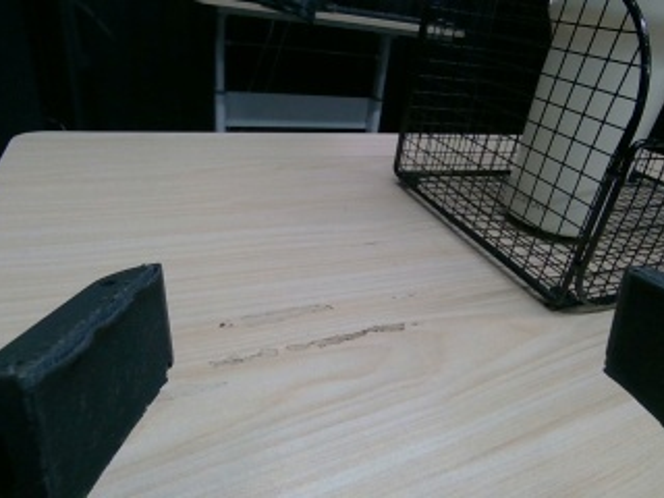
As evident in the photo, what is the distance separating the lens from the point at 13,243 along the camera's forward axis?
0.266 m

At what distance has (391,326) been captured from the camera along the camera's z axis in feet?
0.747

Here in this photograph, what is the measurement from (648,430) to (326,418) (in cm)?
13.3

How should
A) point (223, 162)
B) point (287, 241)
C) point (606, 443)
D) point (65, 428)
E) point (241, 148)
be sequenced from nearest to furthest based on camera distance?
point (65, 428) → point (606, 443) → point (287, 241) → point (223, 162) → point (241, 148)

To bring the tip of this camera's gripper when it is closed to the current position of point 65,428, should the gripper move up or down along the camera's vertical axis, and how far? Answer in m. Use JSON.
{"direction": "down", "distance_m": 0.017}

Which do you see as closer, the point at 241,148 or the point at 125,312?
the point at 125,312

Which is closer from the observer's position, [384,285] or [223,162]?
[384,285]

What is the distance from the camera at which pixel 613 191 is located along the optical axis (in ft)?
0.707

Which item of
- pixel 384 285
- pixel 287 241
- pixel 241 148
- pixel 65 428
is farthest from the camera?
pixel 241 148

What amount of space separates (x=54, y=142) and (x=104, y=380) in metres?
0.448

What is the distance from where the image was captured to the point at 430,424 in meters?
0.175

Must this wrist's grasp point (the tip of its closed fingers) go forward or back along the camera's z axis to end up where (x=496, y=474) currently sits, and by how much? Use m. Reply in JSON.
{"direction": "forward", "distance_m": 0.045}

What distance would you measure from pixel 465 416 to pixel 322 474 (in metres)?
0.064

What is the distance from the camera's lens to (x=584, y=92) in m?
0.297

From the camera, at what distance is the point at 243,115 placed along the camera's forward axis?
7.476ft

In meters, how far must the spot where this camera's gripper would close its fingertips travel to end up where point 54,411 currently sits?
0.075

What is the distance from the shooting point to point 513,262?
0.934 ft

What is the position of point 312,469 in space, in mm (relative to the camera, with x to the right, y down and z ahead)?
(-7, 75, 153)

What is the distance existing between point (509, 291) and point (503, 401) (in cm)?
9.6

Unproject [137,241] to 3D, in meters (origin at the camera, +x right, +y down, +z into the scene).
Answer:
(-0.120, -0.004, 0.282)

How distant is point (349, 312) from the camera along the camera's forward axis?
235 mm

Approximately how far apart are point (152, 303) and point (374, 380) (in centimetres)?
13.1

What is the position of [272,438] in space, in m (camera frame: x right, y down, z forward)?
(-0.021, 0.069, 0.163)

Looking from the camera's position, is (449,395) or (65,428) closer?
(65,428)

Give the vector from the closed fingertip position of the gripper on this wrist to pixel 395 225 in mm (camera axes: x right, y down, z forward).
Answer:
(34, -24, 227)

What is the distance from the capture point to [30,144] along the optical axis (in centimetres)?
42.4

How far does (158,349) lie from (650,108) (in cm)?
33.2
